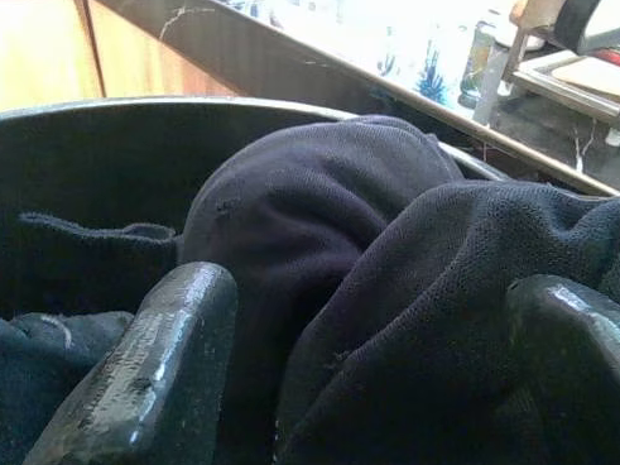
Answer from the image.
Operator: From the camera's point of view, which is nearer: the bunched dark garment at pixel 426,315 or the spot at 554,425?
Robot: the spot at 554,425
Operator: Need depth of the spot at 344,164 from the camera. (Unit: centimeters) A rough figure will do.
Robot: about 17 centimetres
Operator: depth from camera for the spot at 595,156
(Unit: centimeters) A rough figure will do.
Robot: about 40 centimetres
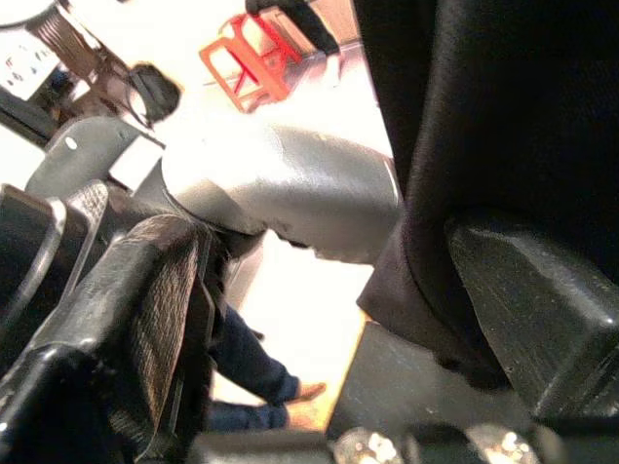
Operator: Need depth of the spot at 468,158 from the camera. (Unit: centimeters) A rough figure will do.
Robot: about 8 centimetres
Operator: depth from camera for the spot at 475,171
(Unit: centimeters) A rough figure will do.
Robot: about 8 centimetres
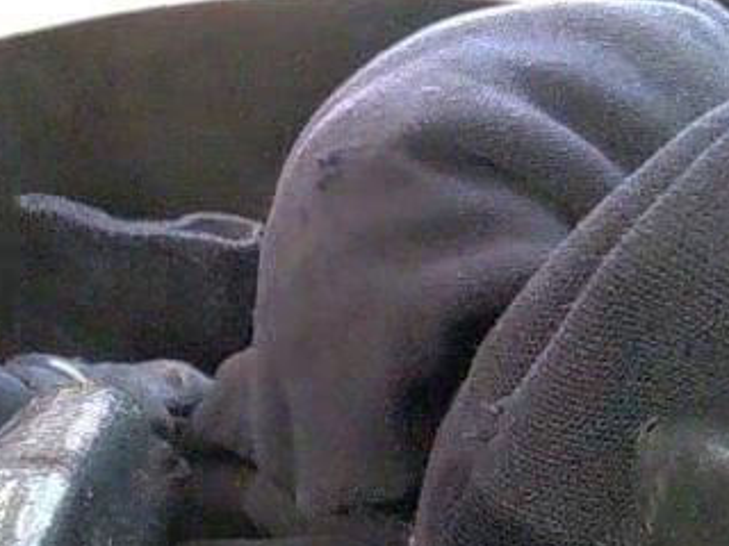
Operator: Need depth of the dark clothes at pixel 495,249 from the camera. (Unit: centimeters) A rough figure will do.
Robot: about 16 centimetres
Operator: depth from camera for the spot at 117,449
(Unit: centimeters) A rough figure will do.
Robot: about 9 centimetres
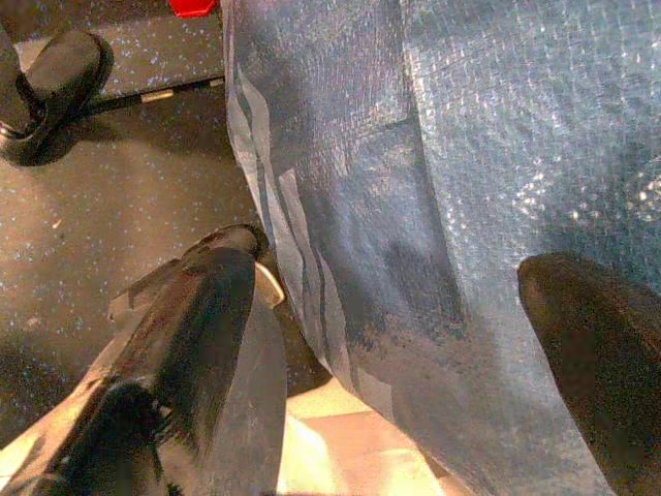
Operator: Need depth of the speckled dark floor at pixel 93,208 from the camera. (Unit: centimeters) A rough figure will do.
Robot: about 59 centimetres
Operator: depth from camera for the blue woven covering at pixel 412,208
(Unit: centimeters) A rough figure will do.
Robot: about 16 centimetres
